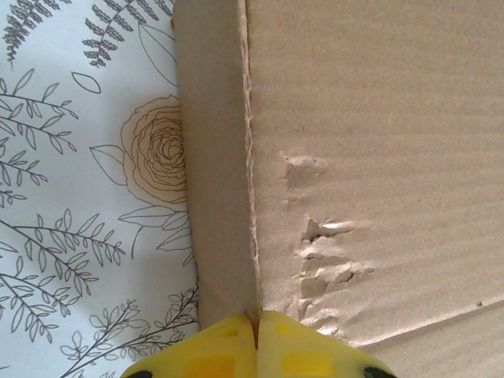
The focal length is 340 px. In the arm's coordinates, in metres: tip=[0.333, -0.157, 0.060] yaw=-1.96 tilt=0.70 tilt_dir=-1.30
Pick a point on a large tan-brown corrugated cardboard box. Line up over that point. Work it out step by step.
Large tan-brown corrugated cardboard box: at (355, 127)
Going straight down, the gripper lands at: (211, 304)
Error right in the image ≈ 0.058 m
Error up in the image ≈ 0.065 m
Image right, in the arm's axes = (cos(yaw), sin(yaw)) = (cos(-1.96), sin(-1.96)) = (-0.379, -0.925)
Image up, in the arm's axes = (-sin(yaw), cos(yaw)) = (0.925, -0.379)
Move = error right × image right + error up × image up = 0.058 × (-0.379, -0.925) + 0.065 × (0.925, -0.379) = (0.038, -0.078) m
Target = tip + move = (0.333, -0.157) + (0.038, -0.078) = (0.371, -0.235) m
Distance to move = √(0.038² + (-0.078)²) = 0.087 m
Already lined up (within 0.02 m)? 0.087 ≥ 0.02, so no
